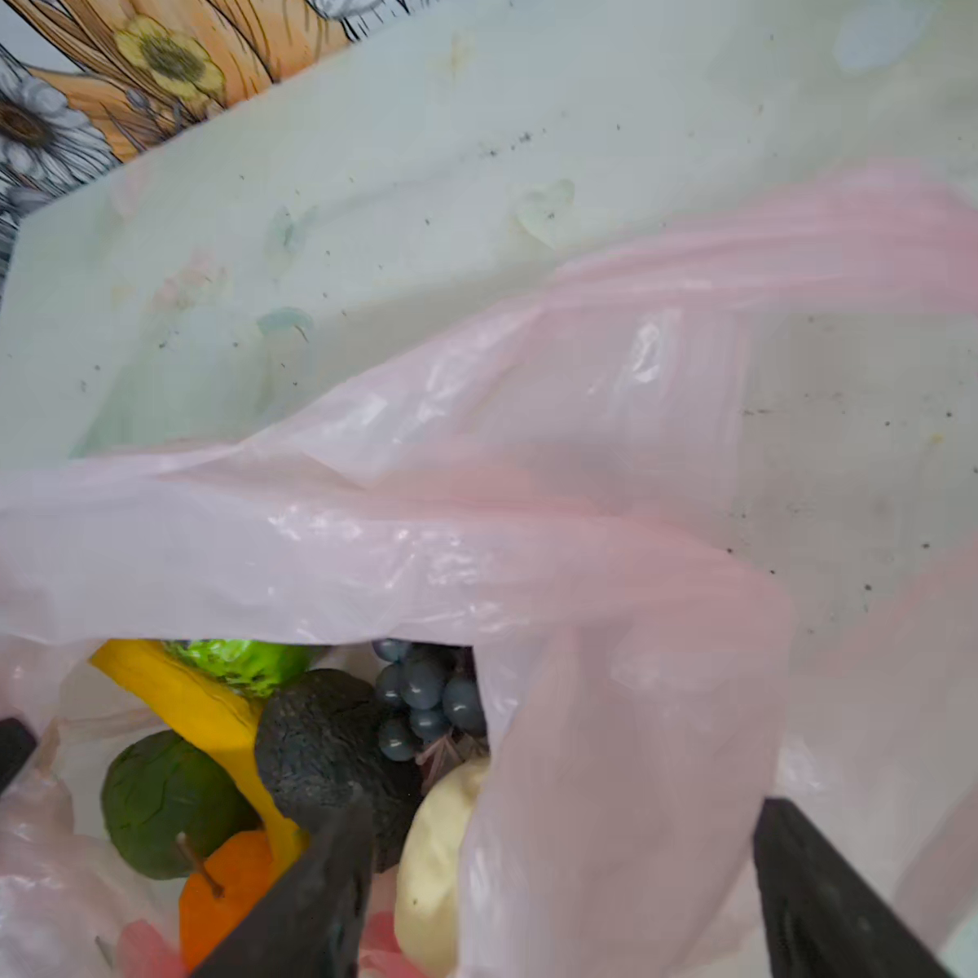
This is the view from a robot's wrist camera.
(1) Which vertical rule-of-thirds line is the avocado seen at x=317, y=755 nearer to: right or left?
Solution: left
(2) Swiping the avocado toward the gripper: right or left, from the camera's view?
Solution: right
